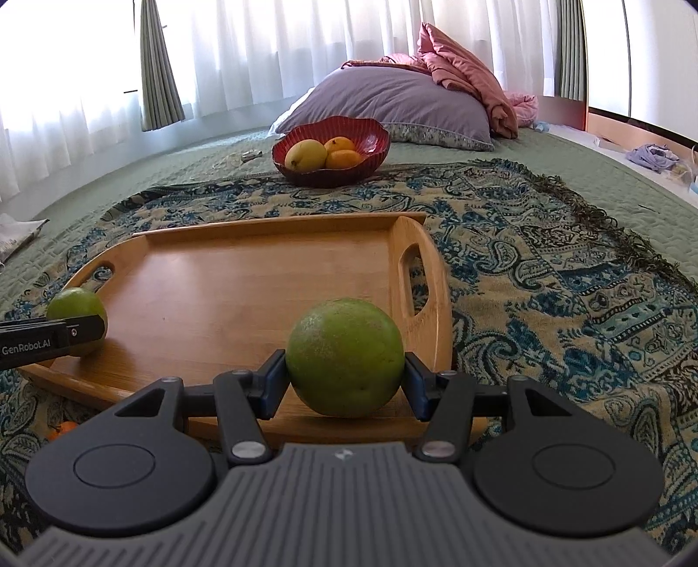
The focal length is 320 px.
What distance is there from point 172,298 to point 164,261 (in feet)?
0.289

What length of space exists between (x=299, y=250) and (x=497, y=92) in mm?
894

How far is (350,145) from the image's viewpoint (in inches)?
22.45

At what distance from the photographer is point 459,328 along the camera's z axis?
8.46 inches

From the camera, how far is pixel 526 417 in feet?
0.206

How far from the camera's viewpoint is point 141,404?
70mm

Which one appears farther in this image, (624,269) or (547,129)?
(547,129)

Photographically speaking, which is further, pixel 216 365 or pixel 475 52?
pixel 475 52

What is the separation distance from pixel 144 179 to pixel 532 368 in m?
1.116

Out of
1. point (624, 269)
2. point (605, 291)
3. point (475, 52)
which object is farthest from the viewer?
point (475, 52)

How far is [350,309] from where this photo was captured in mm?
127

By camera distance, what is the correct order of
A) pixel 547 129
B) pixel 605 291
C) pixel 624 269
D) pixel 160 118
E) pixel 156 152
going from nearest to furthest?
pixel 605 291 → pixel 624 269 → pixel 547 129 → pixel 160 118 → pixel 156 152

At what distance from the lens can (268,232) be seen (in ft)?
1.156

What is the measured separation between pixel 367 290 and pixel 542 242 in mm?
206

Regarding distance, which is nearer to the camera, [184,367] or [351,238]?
[184,367]

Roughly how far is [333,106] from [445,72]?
1.215ft

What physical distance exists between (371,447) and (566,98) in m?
1.838

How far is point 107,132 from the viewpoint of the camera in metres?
1.128

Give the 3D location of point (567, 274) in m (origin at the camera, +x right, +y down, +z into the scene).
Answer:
(0.205, -0.003, 0.250)

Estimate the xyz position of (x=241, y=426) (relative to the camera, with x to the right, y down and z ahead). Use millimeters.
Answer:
(-23, 33, 65)

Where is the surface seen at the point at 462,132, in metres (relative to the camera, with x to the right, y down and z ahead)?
(0.303, -0.373, 0.741)

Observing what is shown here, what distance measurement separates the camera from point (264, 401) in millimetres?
91

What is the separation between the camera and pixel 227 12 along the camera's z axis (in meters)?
1.183
